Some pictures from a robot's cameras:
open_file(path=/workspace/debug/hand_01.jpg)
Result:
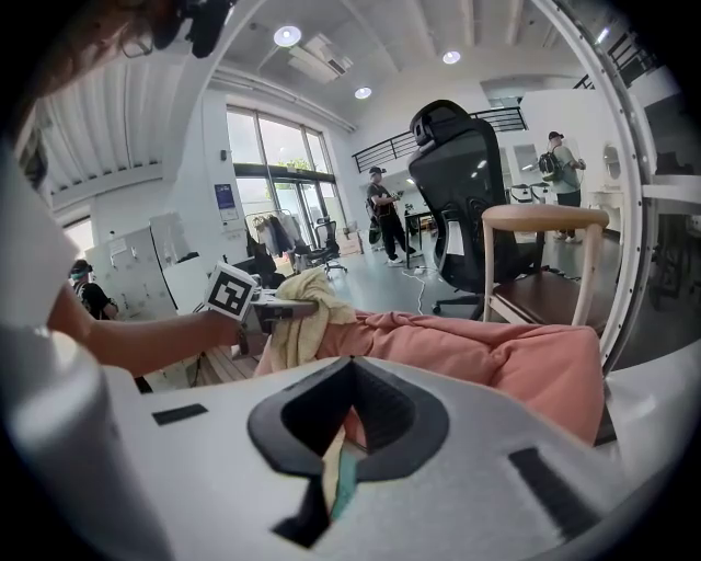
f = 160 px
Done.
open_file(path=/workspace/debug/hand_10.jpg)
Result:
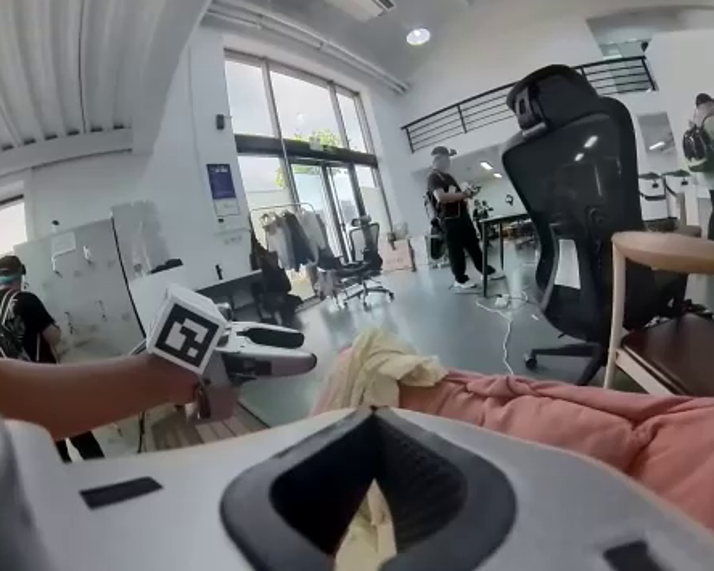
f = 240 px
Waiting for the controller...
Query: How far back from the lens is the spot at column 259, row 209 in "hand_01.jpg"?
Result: 3.23 meters.
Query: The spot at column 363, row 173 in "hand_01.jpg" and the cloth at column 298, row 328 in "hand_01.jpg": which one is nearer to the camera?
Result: The cloth at column 298, row 328 in "hand_01.jpg".
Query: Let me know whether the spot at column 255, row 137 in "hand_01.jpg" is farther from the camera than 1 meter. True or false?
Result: True.
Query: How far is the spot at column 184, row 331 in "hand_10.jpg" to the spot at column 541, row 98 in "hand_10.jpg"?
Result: 0.97 meters.
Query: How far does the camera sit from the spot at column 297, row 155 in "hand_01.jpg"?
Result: 4.07 meters.
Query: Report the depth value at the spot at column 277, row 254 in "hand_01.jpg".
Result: 3.08 meters.
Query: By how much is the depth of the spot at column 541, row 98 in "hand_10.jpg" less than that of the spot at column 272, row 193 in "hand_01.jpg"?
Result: 2.96 meters.
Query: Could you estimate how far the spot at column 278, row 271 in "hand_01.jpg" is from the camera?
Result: 3.69 meters.
